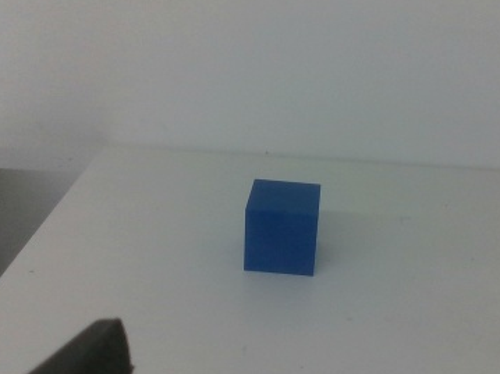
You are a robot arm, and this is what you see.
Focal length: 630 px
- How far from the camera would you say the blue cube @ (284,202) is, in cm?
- 44.7 cm from the camera.
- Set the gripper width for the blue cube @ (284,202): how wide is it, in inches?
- About 2.0 in across.
